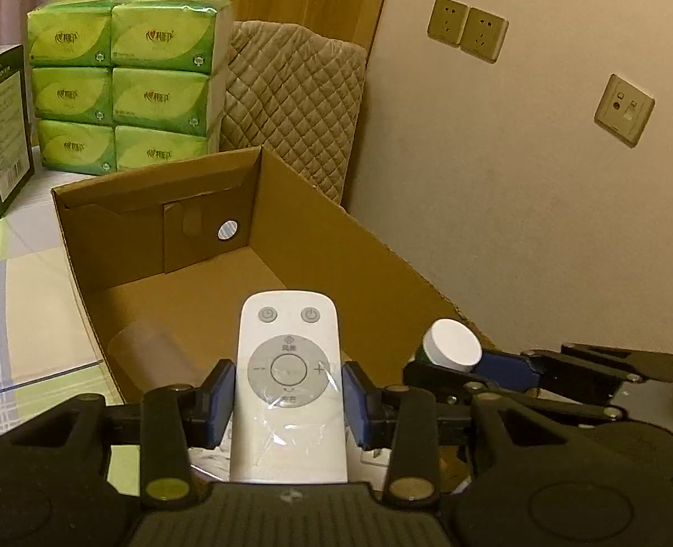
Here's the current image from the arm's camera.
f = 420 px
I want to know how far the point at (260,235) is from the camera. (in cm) 44.7 centimeters, roughly.
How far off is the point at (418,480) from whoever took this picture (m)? Looks like 0.065 meters.
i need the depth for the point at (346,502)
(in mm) 59 millimeters.
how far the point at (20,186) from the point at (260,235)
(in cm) About 35.2 centimeters apart.
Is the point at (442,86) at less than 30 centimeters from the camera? No.
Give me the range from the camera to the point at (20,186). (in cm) The point at (20,186) sits about 43.8 centimeters away.
